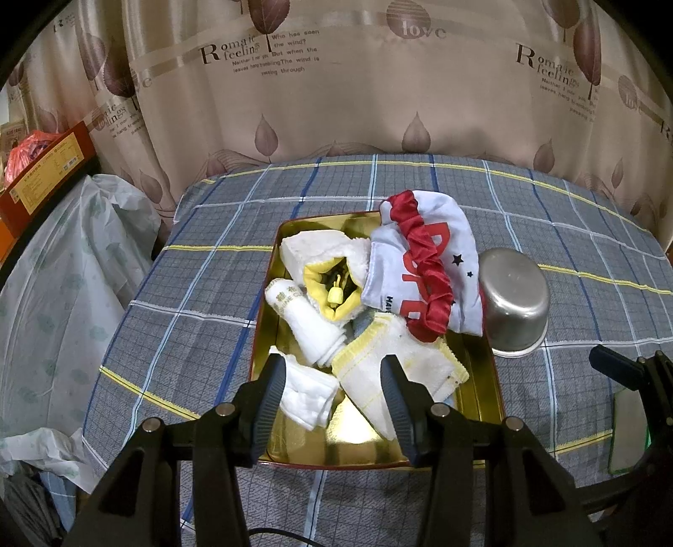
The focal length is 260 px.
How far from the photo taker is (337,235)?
25.7 cm

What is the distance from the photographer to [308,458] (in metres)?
0.170

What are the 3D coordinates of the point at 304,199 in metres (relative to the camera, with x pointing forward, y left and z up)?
(0.376, 0.042, 0.138)

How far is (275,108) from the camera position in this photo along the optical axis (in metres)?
0.378

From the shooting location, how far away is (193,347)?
242mm

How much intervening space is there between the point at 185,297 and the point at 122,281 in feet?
1.715

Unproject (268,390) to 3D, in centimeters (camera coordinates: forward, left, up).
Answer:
(9.0, 2.4, -3.8)

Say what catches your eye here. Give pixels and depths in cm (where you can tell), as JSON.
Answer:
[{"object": "beige leaf-printed curtain", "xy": [358, 96], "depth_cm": 33.9}, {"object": "orange box", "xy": [46, 176]}]

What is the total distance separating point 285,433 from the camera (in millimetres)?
184

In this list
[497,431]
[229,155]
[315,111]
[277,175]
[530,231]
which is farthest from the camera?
[229,155]

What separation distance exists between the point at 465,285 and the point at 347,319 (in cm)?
8.9

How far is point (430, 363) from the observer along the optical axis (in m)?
0.148

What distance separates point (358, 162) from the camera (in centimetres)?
42.0

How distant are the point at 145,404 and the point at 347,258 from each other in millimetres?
256

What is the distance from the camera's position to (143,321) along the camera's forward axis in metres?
0.272

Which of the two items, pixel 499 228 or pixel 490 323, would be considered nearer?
pixel 490 323

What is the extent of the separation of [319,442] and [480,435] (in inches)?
5.81

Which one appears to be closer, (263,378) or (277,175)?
(263,378)
